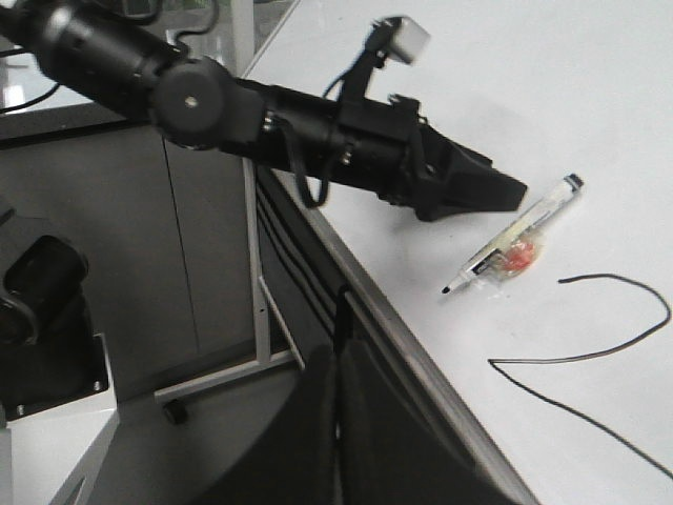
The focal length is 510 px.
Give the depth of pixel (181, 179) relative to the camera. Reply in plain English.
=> The camera is separated from pixel (181, 179) by 107.0 cm.
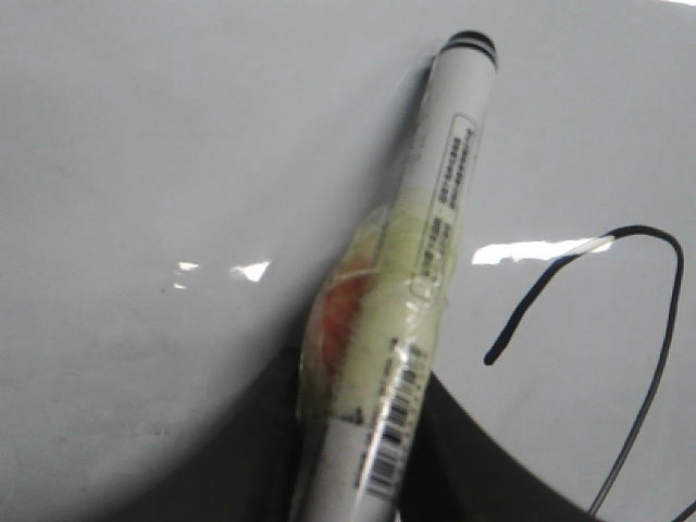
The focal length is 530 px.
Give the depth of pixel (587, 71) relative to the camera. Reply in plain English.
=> The camera is separated from pixel (587, 71) by 14.7 cm.
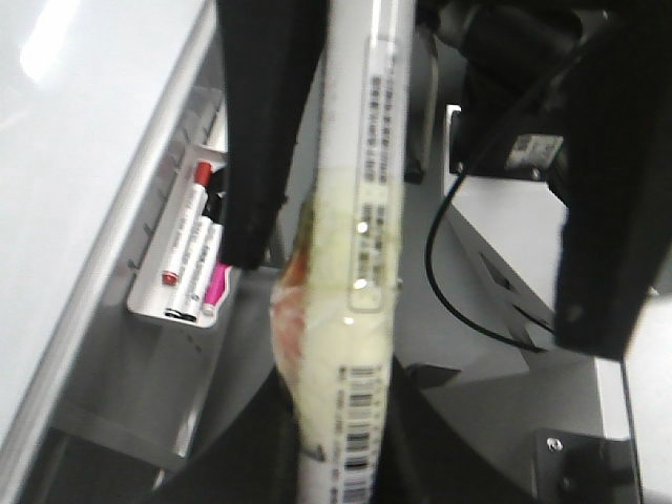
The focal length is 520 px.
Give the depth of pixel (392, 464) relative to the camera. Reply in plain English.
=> The camera is separated from pixel (392, 464) by 7.4 cm.
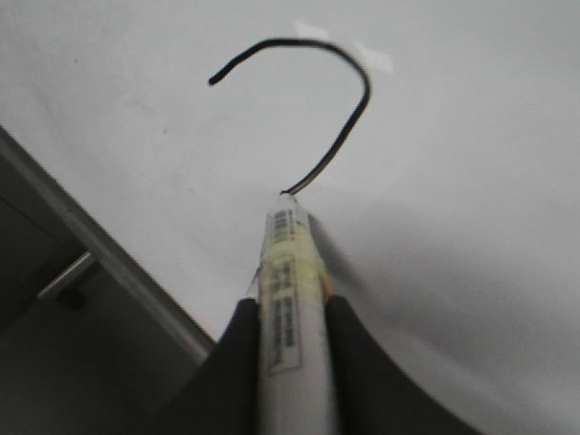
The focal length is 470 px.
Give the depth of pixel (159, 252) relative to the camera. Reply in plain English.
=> The camera is separated from pixel (159, 252) by 23.7 cm.
